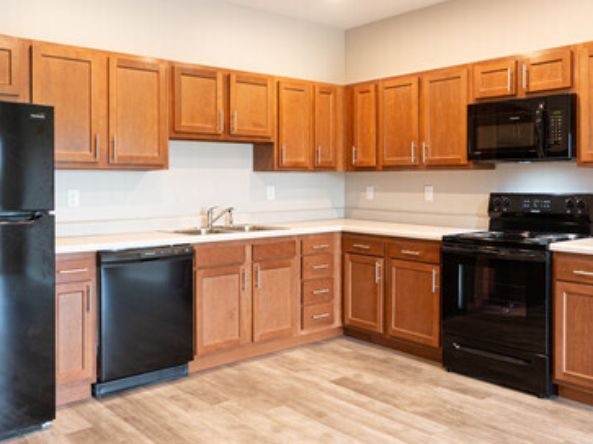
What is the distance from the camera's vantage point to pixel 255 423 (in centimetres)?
328

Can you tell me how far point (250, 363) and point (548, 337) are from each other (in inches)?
80.8

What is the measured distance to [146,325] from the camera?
3932mm

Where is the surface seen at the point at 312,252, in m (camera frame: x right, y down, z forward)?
(0.13, 0.23, 4.76)

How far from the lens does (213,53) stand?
4996mm

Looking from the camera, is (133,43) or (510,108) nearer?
(510,108)

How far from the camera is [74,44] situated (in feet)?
14.4

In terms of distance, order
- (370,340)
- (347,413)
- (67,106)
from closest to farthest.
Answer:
(347,413)
(67,106)
(370,340)

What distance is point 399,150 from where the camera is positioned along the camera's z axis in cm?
483

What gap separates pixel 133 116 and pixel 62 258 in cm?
107

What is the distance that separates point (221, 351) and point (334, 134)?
2.06m

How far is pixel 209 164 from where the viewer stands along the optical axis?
5.01 meters

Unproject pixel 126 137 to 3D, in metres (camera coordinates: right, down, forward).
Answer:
(-1.06, -0.53, 4.19)

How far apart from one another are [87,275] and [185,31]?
209 centimetres

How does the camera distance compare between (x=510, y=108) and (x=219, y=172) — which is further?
(x=219, y=172)

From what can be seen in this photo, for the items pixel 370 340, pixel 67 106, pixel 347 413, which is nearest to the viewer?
pixel 347 413

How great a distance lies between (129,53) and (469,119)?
2.41m

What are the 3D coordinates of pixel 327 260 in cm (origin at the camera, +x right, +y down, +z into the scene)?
(25, 30, 485)

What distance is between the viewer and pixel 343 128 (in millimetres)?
5376

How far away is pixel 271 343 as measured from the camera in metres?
4.61

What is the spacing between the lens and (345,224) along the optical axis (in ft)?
16.7

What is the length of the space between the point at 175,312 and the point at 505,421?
2102mm
